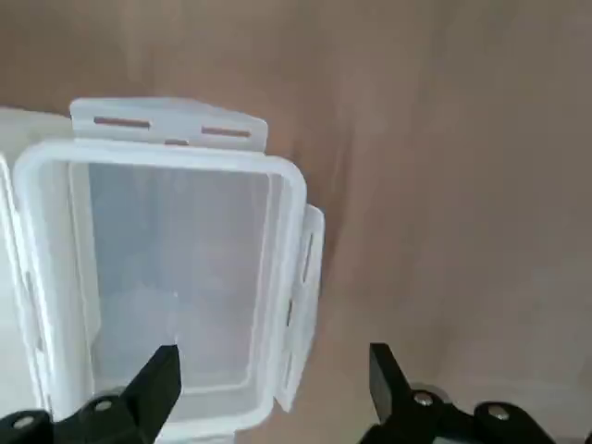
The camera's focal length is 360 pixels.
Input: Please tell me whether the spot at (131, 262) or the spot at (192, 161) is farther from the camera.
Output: spot at (131, 262)
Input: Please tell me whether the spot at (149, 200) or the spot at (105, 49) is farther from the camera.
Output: spot at (149, 200)
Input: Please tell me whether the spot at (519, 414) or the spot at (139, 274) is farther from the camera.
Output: spot at (139, 274)
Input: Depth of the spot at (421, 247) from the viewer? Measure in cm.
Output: 32.0
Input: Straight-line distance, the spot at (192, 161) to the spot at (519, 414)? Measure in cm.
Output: 17.9
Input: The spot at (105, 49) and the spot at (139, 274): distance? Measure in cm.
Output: 17.9
